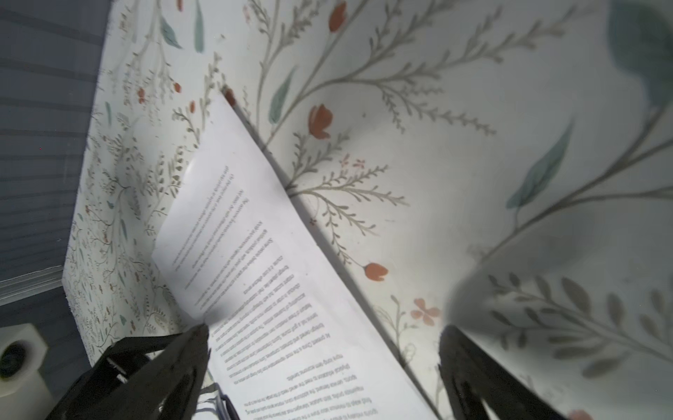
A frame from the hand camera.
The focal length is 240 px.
[INFO] viewer distance to pixel (96, 176) (centimeters): 33.3
[INFO] pixel (473, 374) depth from viewpoint (centimeters): 7.7
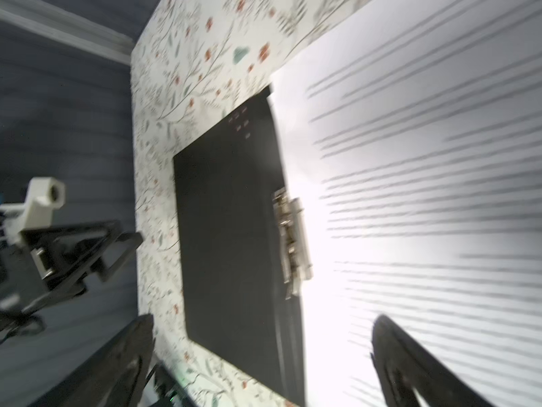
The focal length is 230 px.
[INFO] viewer distance to pixel (363, 144) (centimeters): 17.3
[INFO] pixel (507, 268) depth from viewpoint (centimeters): 12.3
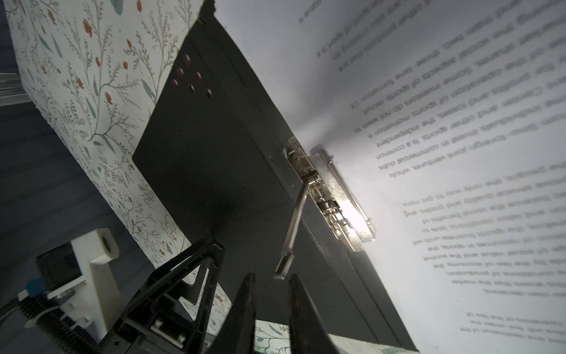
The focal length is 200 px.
[INFO] viewer distance to pixel (489, 70) (centimeters): 8.1
[INFO] pixel (484, 149) depth from viewpoint (centimeters): 9.2
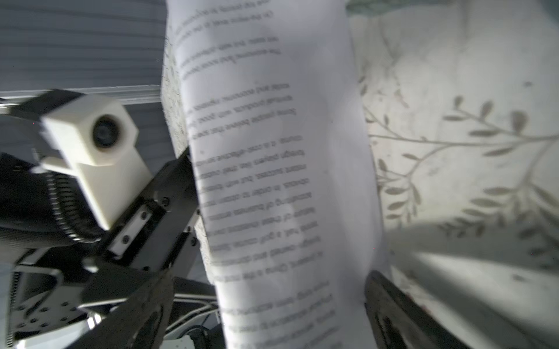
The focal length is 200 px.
[INFO] viewer distance to pixel (349, 83) (centimeters): 9.1
[INFO] pixel (476, 330) depth from viewpoint (centimeters): 7.5
